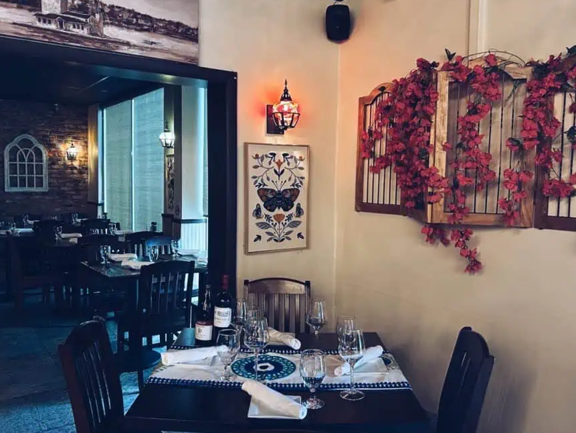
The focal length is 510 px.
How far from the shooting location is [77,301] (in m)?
5.13

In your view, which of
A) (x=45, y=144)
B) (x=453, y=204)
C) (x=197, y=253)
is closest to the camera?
(x=453, y=204)

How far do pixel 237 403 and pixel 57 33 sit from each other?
208 centimetres

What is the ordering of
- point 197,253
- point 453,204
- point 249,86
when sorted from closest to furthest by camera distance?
point 453,204 < point 249,86 < point 197,253

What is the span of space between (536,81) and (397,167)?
872mm

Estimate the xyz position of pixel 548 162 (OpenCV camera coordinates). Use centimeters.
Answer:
(120, -25, 234)

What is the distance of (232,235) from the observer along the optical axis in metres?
3.34

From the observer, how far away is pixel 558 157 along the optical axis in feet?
7.58

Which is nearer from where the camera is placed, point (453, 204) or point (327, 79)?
point (453, 204)

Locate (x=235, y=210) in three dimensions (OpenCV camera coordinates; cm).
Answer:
(-34, -4, 334)

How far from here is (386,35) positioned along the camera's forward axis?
10.9 feet

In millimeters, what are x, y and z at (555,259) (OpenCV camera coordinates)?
(1256, 202, 2392)

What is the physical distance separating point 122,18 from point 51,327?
136 inches

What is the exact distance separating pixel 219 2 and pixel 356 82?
106cm

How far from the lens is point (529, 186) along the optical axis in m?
2.46

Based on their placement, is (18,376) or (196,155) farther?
(196,155)

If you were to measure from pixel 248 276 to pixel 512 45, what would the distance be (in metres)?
2.06

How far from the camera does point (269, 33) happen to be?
3.41 m

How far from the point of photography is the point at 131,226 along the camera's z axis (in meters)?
8.23

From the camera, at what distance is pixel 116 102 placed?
8509 millimetres

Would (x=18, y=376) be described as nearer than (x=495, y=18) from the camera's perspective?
No

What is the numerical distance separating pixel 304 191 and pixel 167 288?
3.80 feet

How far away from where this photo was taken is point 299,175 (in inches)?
141
